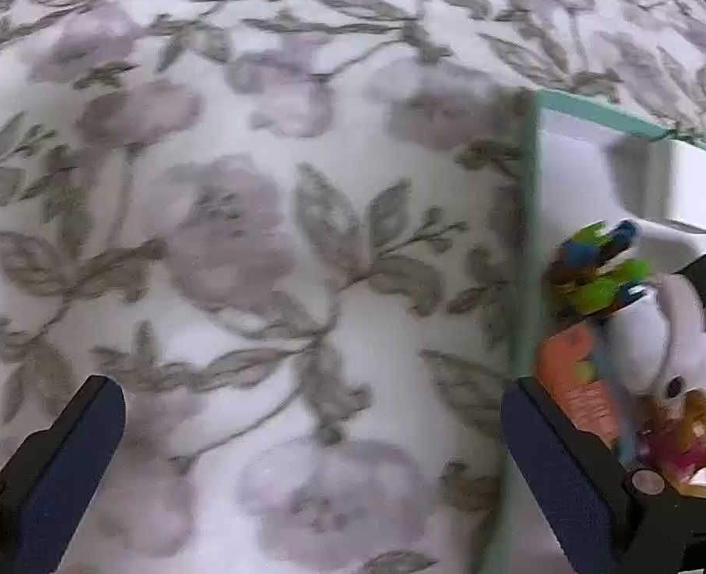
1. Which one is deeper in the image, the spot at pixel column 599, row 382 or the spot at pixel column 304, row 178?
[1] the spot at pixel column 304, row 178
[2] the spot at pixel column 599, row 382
1
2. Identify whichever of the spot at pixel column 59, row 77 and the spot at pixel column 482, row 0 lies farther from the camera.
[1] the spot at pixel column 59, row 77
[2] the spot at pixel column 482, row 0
2
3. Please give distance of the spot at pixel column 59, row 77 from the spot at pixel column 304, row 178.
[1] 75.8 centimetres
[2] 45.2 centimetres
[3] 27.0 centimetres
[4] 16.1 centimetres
4
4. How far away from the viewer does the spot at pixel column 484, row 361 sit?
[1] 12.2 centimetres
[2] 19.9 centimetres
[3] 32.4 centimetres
2
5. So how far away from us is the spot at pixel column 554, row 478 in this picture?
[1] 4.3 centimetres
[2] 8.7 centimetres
2
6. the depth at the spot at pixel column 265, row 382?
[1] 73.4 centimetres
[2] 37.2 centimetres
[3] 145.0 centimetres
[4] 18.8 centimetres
4
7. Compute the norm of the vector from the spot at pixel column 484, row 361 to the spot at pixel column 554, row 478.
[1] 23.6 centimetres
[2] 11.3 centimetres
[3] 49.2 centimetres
2
